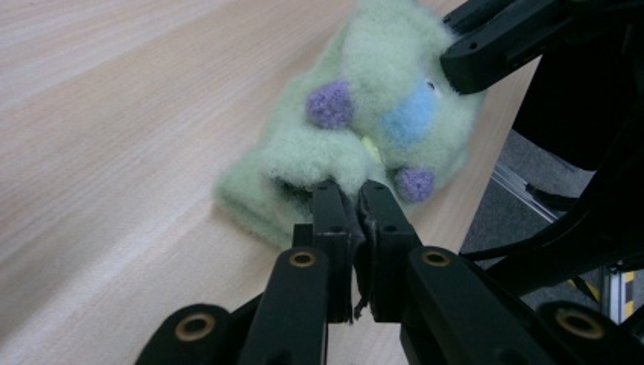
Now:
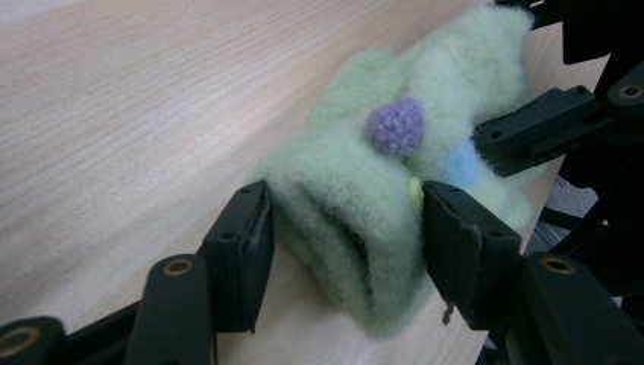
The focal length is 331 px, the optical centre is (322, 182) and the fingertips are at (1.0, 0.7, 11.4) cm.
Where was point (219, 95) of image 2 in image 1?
[189, 123]
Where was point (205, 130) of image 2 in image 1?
[177, 153]
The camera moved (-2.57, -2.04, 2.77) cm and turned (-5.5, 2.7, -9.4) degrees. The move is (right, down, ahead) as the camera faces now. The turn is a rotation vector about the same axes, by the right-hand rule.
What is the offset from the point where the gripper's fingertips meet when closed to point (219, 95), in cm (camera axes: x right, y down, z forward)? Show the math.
Same point in image 1: (189, 123)
Lens distortion: small
With the camera's turn undone = (189, 123) rotated by (5.5, -2.7, 9.4) degrees = (182, 65)
Disparity in x = 182 - 219 = -37 px
Pixels from centre = 182 - 322 = -140 px
Depth = (focal length * move right - pixels from centre * move ahead) / disparity = (331 * (-2.57) - (-140) * 2.77) / (-37) = (-850.67 - (-387.8)) / (-37) = -462.87 / (-37) = 12.5 cm
Right of the camera = (x - centre x) * depth / focal length = (219 - 322) * 12.5 / 331 = -3.9 cm
Down from the camera = (y - centre y) * depth / focal length = (95 - 182) * 12.5 / 331 = -3.3 cm
From the fingertips = (right, down, depth) - fingertips = (-3.9, -3.3, 12.5) - (1.0, 0.7, 11.4) = (-4.9, -4.0, 1.1) cm
Between the fingers? no
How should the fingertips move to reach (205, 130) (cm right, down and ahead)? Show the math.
Same point in image 1: (177, 153)
Lens distortion: small
With the camera's turn undone = (177, 153) rotated by (5.5, -2.7, 9.4) degrees = (165, 94)
Disparity in x = 165 - 205 = -40 px
Pixels from centre = 165 - 322 = -157 px
Depth = (focal length * move right - pixels from centre * move ahead) / disparity = (331 * (-2.57) - (-157) * 2.77) / (-40) = (-850.67 - (-434.89)) / (-40) = -415.78 / (-40) = 10.4 cm
Right of the camera = (x - centre x) * depth / focal length = (205 - 322) * 10.4 / 331 = -3.7 cm
Down from the camera = (y - centre y) * depth / focal length = (130 - 182) * 10.4 / 331 = -1.6 cm
From the fingertips = (right, down, depth) - fingertips = (-3.7, -1.6, 10.4) - (1.0, 0.7, 11.4) = (-4.7, -2.3, -1.0) cm
Between the fingers? no
